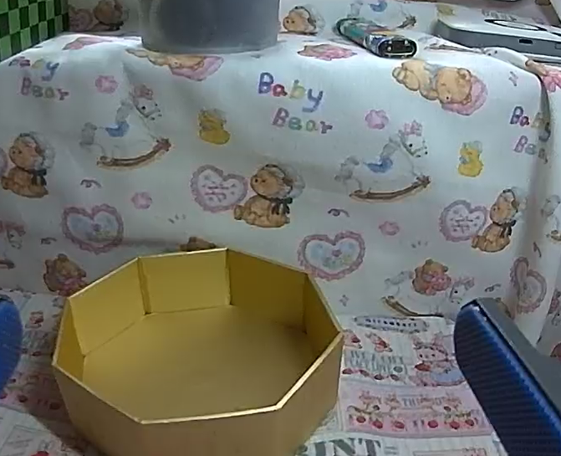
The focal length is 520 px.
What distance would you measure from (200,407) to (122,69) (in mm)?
164

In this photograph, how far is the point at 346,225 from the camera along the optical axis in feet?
0.896

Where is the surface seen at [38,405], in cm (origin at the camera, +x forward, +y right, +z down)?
(21.2, -11.1, 8.7)

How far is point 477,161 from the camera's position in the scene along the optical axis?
0.251 meters

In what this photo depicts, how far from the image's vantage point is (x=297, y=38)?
27.7 centimetres

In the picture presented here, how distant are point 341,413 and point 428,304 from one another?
0.341 ft

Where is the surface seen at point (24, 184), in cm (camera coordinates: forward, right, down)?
(25.7, -14.0, -2.1)

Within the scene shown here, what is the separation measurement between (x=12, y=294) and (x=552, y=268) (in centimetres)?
31.7

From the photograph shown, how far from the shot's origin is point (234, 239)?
275mm

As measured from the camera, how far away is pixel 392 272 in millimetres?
288

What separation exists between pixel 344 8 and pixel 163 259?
0.198 m

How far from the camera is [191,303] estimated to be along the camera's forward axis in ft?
0.929

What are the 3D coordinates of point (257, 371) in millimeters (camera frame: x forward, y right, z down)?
(244, -10, 70)

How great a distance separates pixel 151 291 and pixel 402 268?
0.140 m

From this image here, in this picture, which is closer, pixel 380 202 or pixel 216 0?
pixel 216 0

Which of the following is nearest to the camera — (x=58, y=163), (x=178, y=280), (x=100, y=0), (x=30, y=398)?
(x=30, y=398)

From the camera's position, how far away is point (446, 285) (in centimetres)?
29.0

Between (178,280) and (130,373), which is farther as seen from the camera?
(178,280)

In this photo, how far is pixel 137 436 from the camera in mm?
167

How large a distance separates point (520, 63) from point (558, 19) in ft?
0.387

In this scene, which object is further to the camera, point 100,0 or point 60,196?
point 100,0

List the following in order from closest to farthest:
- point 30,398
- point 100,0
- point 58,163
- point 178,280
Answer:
point 30,398 → point 58,163 → point 178,280 → point 100,0

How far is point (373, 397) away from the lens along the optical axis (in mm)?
233
